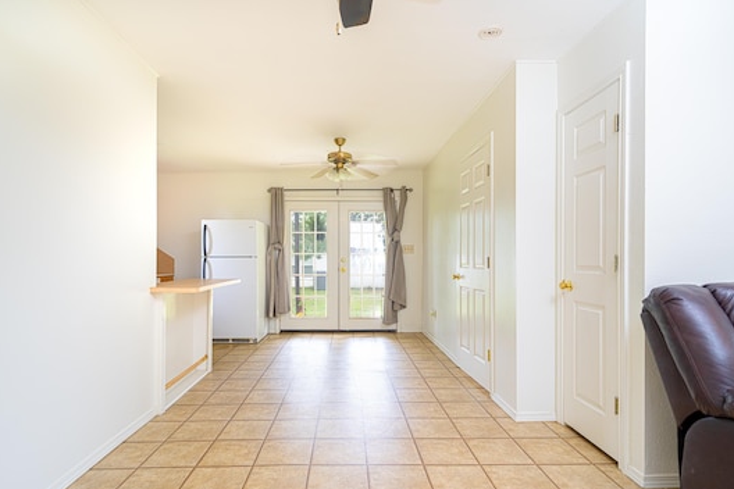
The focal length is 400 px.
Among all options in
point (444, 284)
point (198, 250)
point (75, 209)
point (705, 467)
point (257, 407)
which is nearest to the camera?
point (705, 467)

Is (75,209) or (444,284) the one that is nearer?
(75,209)

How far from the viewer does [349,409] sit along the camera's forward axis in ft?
9.32

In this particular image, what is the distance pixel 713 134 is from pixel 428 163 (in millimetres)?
3724

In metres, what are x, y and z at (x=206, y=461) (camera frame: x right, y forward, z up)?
(-0.86, 2.07, -1.16)

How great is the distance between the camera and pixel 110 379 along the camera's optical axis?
2.16 meters

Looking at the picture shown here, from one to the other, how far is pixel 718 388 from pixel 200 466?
228cm

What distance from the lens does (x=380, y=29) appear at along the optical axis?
2.20 metres

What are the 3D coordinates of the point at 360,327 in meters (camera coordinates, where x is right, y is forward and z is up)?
(-0.10, 5.92, -1.25)

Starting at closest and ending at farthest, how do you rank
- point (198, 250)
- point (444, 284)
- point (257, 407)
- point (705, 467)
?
point (705, 467), point (257, 407), point (444, 284), point (198, 250)

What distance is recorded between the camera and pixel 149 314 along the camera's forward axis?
8.51ft

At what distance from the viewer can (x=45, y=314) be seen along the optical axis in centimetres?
169

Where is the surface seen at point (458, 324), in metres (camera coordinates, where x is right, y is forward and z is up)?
(0.92, 4.04, -0.82)

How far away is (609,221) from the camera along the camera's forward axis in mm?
2091

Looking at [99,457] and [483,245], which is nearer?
[99,457]

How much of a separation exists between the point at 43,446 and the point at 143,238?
4.18ft

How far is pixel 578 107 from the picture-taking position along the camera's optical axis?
2389 mm

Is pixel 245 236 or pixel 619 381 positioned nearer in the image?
pixel 619 381

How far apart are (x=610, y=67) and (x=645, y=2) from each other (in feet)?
1.00

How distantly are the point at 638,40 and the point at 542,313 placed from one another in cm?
159

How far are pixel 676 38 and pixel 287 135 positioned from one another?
3158 mm

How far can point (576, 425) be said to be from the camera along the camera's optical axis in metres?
2.43

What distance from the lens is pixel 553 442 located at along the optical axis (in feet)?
7.61
